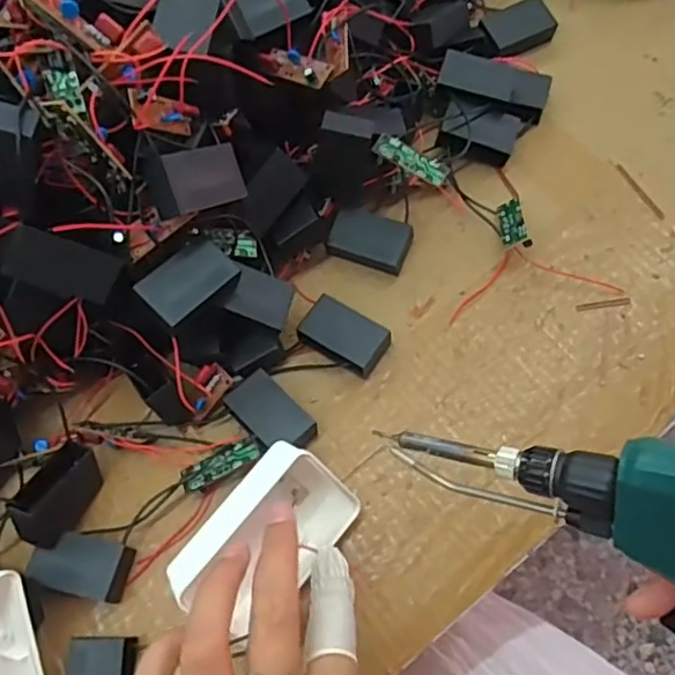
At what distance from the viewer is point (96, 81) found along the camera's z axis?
29.8cm

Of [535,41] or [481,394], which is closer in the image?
[481,394]

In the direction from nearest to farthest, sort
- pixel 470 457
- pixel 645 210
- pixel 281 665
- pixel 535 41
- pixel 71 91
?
pixel 281 665, pixel 470 457, pixel 71 91, pixel 645 210, pixel 535 41

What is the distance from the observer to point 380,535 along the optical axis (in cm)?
34.8

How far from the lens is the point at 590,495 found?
0.800ft

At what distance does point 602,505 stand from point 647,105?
12.65 inches

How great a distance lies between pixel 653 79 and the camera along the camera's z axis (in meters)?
0.456

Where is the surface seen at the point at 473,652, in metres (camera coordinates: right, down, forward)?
(0.093, 0.217, 0.451)

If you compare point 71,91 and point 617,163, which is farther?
point 617,163

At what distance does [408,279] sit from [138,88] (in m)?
0.188

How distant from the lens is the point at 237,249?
0.372m

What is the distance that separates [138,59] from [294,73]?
0.107 m

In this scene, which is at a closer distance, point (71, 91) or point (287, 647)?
point (287, 647)

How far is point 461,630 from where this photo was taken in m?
0.466

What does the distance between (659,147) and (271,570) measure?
1.194ft

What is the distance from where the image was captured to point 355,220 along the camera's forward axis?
40.7 cm

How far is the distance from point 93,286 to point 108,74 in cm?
9.9

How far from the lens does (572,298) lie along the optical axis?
15.40 inches

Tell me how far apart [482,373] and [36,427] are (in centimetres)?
26.2

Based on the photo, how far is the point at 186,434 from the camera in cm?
37.9

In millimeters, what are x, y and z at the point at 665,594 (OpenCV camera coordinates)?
(128, 100, 255)

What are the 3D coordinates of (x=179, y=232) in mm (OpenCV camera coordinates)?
(-86, -57, 360)

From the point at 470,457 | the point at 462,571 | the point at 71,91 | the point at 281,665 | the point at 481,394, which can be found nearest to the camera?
the point at 281,665
